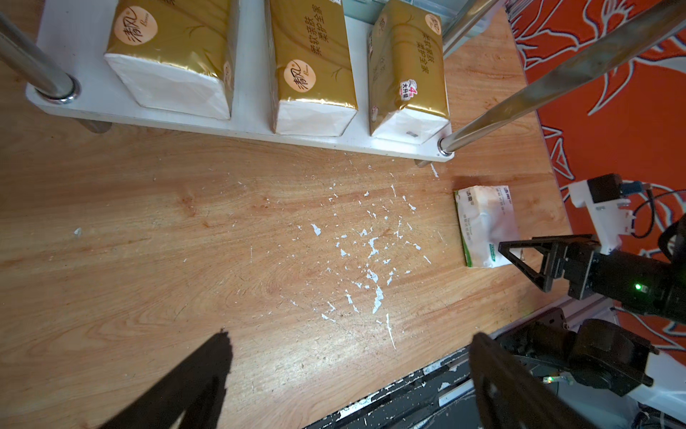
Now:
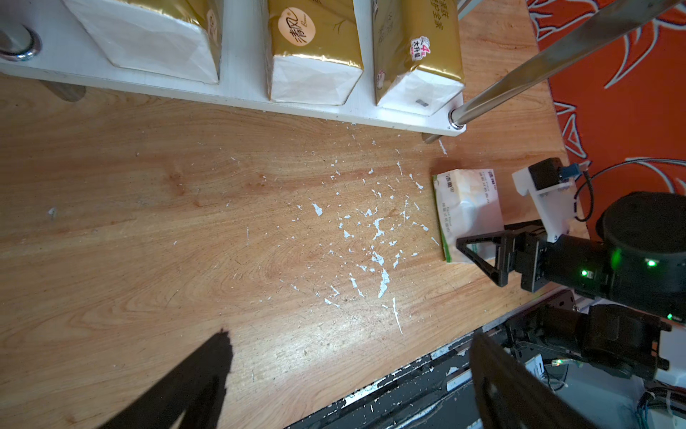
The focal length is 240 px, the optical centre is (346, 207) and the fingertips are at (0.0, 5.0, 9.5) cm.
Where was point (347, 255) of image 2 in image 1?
[344, 272]
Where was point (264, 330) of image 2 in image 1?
[265, 344]
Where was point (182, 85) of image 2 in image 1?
[198, 121]
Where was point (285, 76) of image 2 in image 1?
[289, 115]
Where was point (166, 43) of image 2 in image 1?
[188, 90]
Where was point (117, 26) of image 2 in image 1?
[148, 79]
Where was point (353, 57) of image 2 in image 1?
[349, 99]
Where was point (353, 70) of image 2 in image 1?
[349, 110]
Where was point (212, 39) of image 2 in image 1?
[226, 86]
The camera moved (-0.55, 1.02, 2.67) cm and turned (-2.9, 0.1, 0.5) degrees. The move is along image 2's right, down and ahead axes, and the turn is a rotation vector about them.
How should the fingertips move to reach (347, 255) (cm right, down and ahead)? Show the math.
In image 1: (344, 272)
Lens distortion: small
Corrected for the turn = (344, 272) rotated by (2.9, -0.1, -0.5) degrees = (344, 259)
Disparity in y = 259 − 255 = 4 px, too small to triangulate
Estimated depth ≈ 33.6 cm
Right of the camera ≈ 0.2 cm
Down from the camera ≈ 6.2 cm
Offset = (right, down, depth) − fingertips = (0.2, 6.2, 33.6) − (0.0, 5.0, 9.5) = (0.2, 1.2, 24.1) cm
Would the fingertips close on that exact spot? no
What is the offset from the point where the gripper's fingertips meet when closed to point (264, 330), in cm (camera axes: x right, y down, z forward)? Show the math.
In image 1: (265, 344)
Lens distortion: small
Corrected for the turn = (265, 344) rotated by (2.9, -0.1, -0.5) degrees = (268, 329)
Disparity in x = 268 − 264 = 4 px, too small to triangulate
Estimated depth ≈ 28.4 cm
Right of the camera ≈ -9.7 cm
Down from the camera ≈ 13.7 cm
Offset = (right, down, depth) − fingertips = (-9.7, 13.7, 28.4) − (0.0, 5.0, 9.5) = (-9.7, 8.7, 18.9) cm
Would the fingertips close on that exact spot? no
